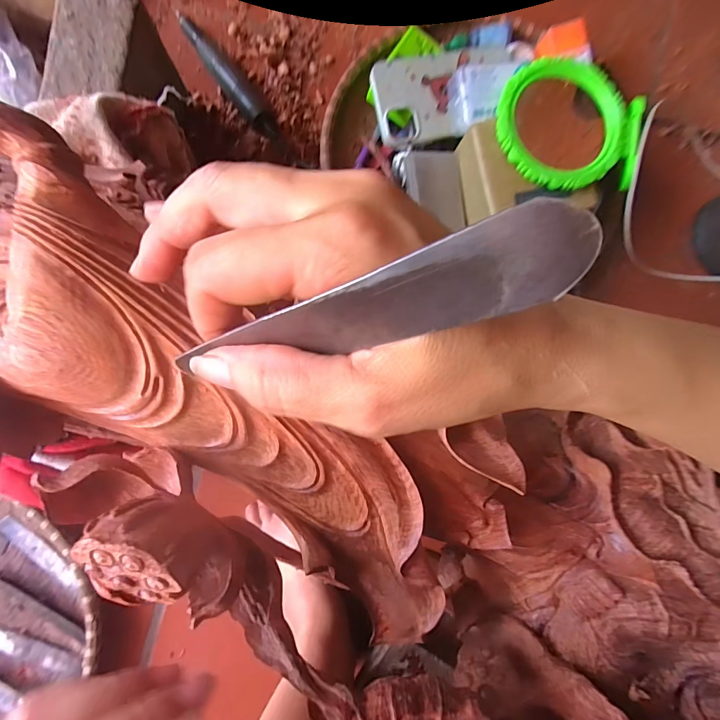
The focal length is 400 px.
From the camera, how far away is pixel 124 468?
0.164m

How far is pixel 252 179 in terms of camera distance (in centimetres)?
11.5

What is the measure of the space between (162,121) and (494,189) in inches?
11.54

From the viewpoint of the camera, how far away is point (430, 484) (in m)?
0.220

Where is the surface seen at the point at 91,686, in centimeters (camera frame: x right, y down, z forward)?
(-9.8, 11.9, 14.5)

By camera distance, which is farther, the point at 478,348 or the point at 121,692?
the point at 121,692

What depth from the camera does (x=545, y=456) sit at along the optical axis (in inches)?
10.79

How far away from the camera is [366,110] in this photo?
441mm

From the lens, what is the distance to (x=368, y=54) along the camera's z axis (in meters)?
0.423

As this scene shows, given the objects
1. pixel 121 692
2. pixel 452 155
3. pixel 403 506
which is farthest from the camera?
pixel 452 155

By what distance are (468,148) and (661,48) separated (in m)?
0.303

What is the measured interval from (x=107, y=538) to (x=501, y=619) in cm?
23.7

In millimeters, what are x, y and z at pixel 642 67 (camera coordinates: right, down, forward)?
(335, -346, 470)

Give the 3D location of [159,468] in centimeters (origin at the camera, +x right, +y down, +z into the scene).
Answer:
(-10.5, 5.7, 20.7)

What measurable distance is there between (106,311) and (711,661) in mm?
391

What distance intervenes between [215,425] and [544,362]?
14.3 cm

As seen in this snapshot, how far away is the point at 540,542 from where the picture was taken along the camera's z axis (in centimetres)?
23.9

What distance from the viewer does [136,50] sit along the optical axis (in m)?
0.319

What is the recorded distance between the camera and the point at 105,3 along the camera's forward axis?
0.306 m

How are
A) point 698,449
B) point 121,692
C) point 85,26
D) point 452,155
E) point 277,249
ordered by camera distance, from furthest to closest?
1. point 452,155
2. point 85,26
3. point 698,449
4. point 121,692
5. point 277,249

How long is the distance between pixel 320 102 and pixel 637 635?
54.3 cm

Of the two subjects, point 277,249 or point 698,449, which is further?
point 698,449
